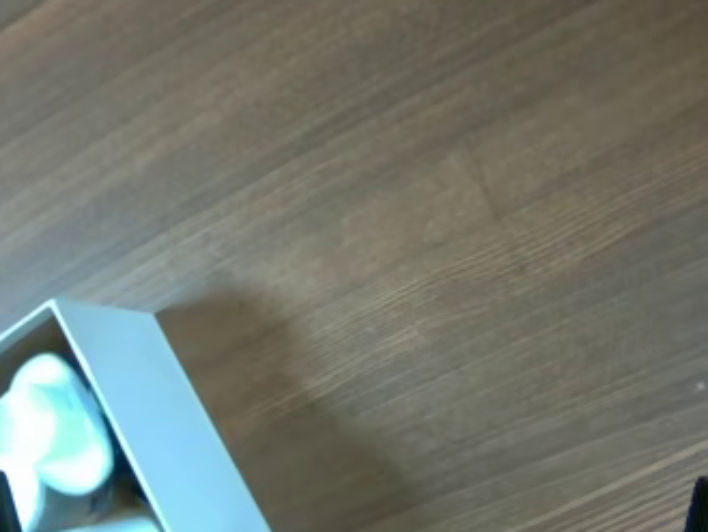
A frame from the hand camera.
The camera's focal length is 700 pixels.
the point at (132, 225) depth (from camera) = 20.0 inches
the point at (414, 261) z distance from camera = 17.5 inches
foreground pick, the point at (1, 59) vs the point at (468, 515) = the point at (468, 515)
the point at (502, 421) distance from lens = 16.4 inches
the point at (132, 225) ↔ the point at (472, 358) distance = 10.3 inches
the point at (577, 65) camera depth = 17.1 inches
